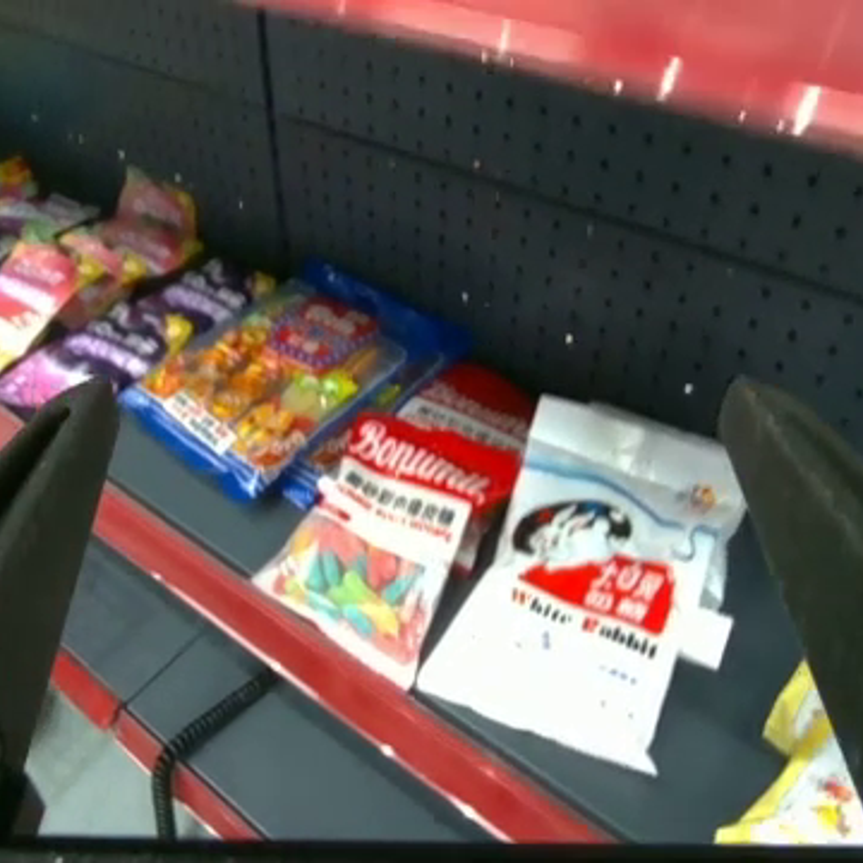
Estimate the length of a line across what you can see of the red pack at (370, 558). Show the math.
Physical span ≈ 16.4 cm
Edge pixels: (331, 635), (438, 429)
Apparent span = √((438 − 331)² + (635 − 429)²) = 232 px
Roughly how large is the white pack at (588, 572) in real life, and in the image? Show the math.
Physical span ≈ 21.3 cm
Edge pixels: (534, 730), (641, 419)
Apparent span = √((641 − 534)² + (730 − 419)²) = 329 px
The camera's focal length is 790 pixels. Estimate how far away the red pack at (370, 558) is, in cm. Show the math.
Distance from the camera = focal length × physical span ÷ apparent span = 790 × 16.4 ÷ 232 = 55.8 cm
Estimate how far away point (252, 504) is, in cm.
57.1
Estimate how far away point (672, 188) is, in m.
0.496
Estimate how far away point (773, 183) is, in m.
0.457
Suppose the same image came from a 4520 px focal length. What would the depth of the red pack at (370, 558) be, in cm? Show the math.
Distance from the camera = focal length × physical span ÷ apparent span = 4520 × 16.4 ÷ 232 = 319.5 cm
